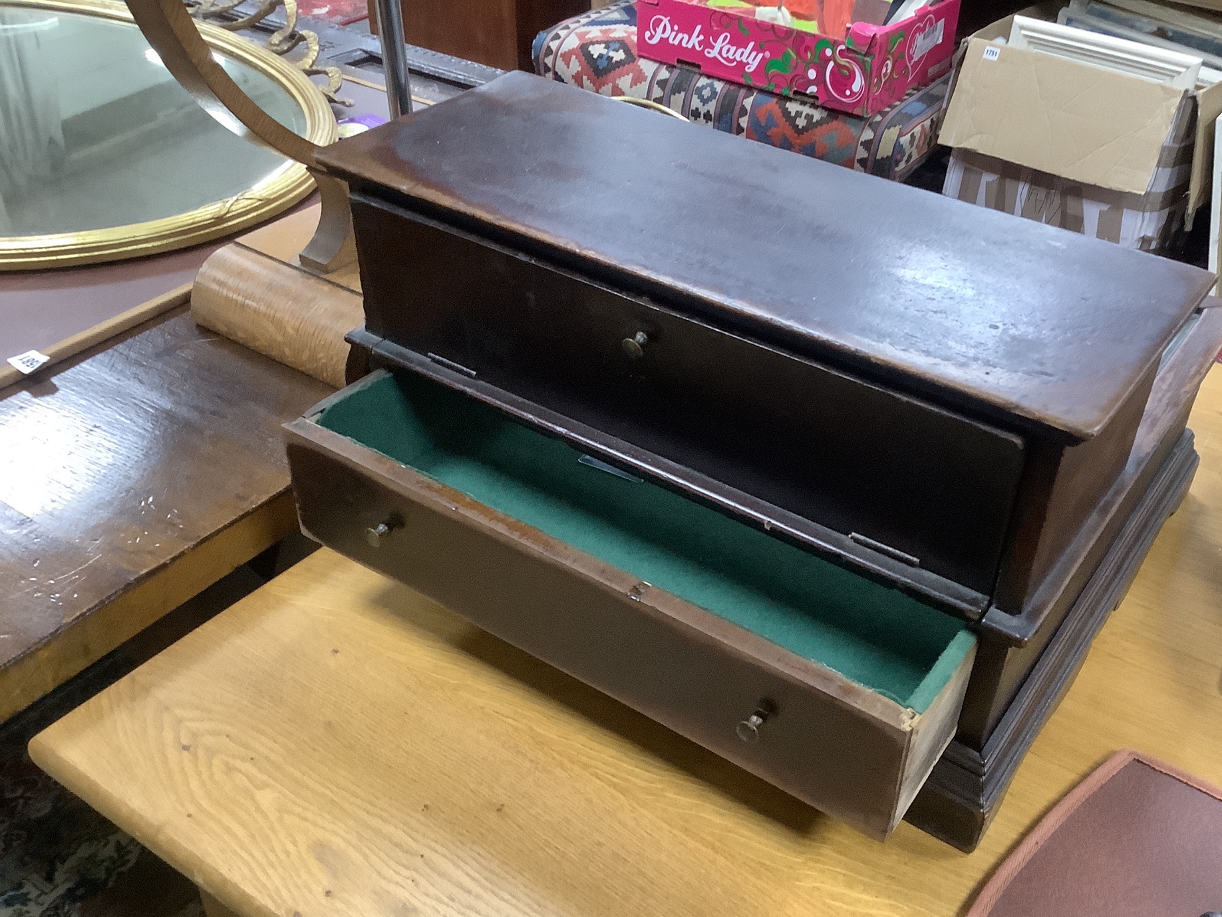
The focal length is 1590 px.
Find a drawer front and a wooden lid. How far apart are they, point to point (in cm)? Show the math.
Drawer front: pixel (614, 635), depth ≈ 94.5 cm
Wooden lid: pixel (790, 249), depth ≈ 93.9 cm
Difference across the image ≈ 25.1 cm
Depth difference = 94.5 - 93.9 = 0.6 cm
Distance = sqrt(difference across the image^2 + depth difference^2) = sqrt(25.1^2 + 0.6^2) = 25.1 cm
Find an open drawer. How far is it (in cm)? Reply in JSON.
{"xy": [640, 594], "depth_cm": 91.2}
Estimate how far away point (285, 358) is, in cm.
131.6
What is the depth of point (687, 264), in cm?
92.1
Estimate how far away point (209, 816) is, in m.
0.975
